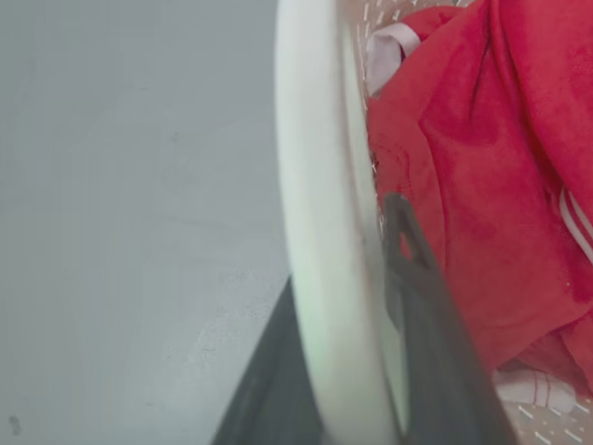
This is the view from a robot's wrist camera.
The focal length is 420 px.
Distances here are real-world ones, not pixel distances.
Prompt: Let me check the distance from the spot at pixel [483, 165] to the spot at pixel [545, 251].
Response: Best guess: 2.1 inches.

Prompt: Range to the spot at pixel [435, 61]?
Response: I'd estimate 7.7 inches.

Prompt: Please tell me the depth of the spot at pixel [545, 251] as seen from the camera.
Response: Depth: 7.4 inches.

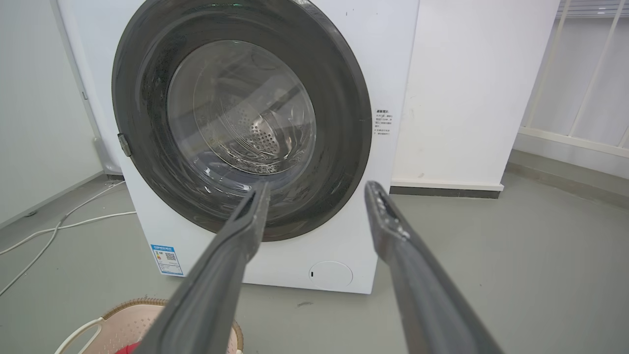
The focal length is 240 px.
Prompt: Let me check the distance from the spot at pixel [100, 38] to the spot at pixel [520, 19].
Response: Best guess: 46.1 inches.

Prompt: Range to the spot at pixel [125, 270]?
Response: I'd estimate 30.1 inches.

Prompt: Please tell me the depth of the spot at pixel [173, 75] as seen from the camera.
Response: Depth: 17.4 inches.

